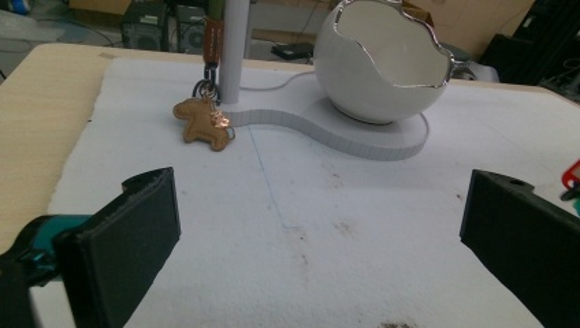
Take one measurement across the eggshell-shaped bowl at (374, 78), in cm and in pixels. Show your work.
Real size ≈ 12.2 cm
Edge pixels: (327, 18), (427, 106)
Size in pixels = √((427 − 327)² + (106 − 18)²) = 133 px
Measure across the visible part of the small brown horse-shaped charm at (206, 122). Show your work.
Real size ≈ 3.8 cm
Edge pixels: (184, 134), (223, 115)
Size in pixels = √((223 − 184)² + (134 − 115)²) = 43 px
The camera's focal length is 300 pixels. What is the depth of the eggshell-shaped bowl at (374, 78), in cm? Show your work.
Depth = focal length × real size / size in pixels = 300 × 12.2 / 133 = 27.5 cm
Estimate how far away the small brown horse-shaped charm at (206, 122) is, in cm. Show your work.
Depth = focal length × real size / size in pixels = 300 × 3.8 / 43 = 26.5 cm
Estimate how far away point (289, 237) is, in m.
0.193
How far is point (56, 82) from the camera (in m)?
0.309
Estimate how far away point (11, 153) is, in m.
0.223
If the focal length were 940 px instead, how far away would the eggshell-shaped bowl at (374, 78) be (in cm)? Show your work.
Depth = focal length × real size / size in pixels = 940 × 12.2 / 133 = 86.2 cm
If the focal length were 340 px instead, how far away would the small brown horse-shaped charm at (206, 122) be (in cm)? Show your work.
Depth = focal length × real size / size in pixels = 340 × 3.8 / 43 = 30.0 cm
